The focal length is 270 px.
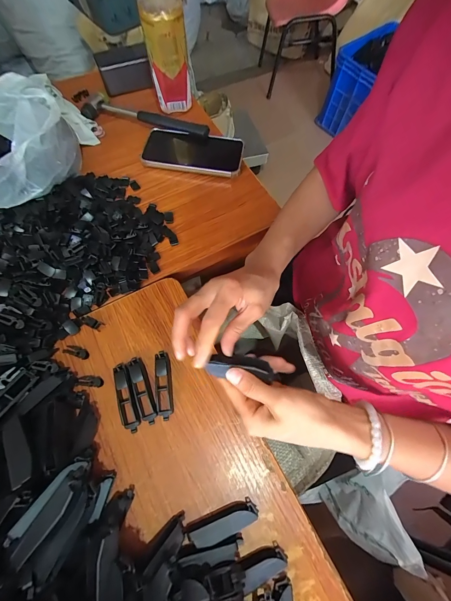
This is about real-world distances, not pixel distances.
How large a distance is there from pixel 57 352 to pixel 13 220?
0.187 meters

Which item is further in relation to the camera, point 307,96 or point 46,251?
point 307,96

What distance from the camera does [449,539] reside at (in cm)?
57.9

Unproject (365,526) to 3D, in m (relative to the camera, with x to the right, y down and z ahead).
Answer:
(0.261, 0.423, 0.503)

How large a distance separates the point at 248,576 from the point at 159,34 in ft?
2.212

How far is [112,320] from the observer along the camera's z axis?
359 mm

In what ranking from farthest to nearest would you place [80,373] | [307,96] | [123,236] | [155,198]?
[307,96]
[155,198]
[123,236]
[80,373]

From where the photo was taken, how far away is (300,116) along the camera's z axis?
1.457 metres

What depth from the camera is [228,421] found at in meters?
0.321

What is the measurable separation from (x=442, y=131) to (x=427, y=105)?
0.091 feet

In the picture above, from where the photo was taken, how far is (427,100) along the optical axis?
18.1cm

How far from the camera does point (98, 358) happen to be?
0.338 metres

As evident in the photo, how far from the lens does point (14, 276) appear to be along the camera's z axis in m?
0.333

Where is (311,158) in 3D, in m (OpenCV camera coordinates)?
(0.472, -0.778, 1.478)

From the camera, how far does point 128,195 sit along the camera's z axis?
433mm

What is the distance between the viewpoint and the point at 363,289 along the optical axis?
240 mm

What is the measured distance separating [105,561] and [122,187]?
1.518 feet

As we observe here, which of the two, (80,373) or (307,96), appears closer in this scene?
(80,373)

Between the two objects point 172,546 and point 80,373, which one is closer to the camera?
point 172,546

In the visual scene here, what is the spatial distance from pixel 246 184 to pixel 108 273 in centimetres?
26.2

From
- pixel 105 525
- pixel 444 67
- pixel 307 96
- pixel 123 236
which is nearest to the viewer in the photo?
pixel 444 67

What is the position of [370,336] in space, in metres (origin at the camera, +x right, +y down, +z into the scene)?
(0.128, 0.031, 0.237)

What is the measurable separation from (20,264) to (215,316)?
270 mm
